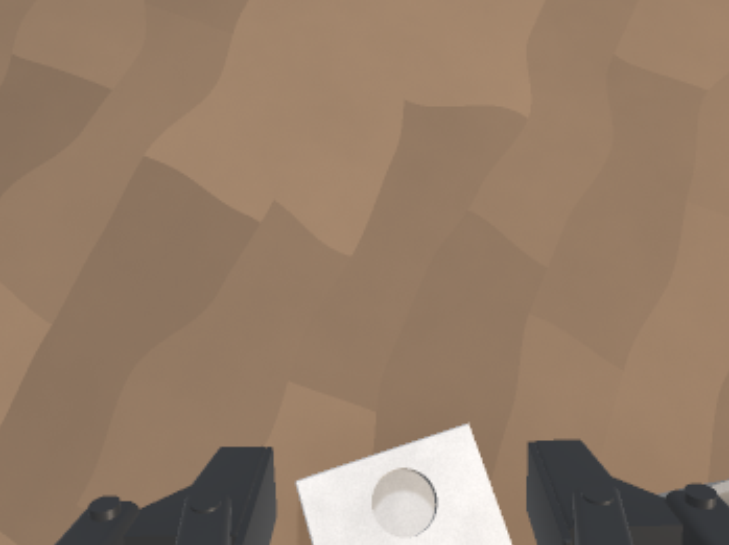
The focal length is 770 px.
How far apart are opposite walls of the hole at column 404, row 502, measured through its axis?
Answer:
0.9 inches.
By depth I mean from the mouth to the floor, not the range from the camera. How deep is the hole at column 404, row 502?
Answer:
0.3 inches.
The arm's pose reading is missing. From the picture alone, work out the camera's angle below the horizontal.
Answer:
71°.
